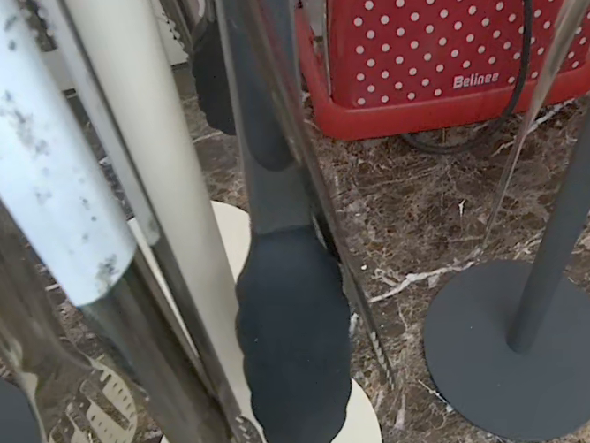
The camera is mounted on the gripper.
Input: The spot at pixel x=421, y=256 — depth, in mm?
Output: 464 mm, roughly.
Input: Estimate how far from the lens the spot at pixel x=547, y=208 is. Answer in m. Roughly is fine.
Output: Around 0.48 m.
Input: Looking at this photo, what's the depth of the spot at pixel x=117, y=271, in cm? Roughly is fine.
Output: The spot at pixel x=117, y=271 sits about 14 cm away.
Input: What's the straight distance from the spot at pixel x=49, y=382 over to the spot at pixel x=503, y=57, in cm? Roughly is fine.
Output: Looks like 43 cm.
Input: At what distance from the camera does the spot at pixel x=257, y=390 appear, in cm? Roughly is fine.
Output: Its depth is about 19 cm.
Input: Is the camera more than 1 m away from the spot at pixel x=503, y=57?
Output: no
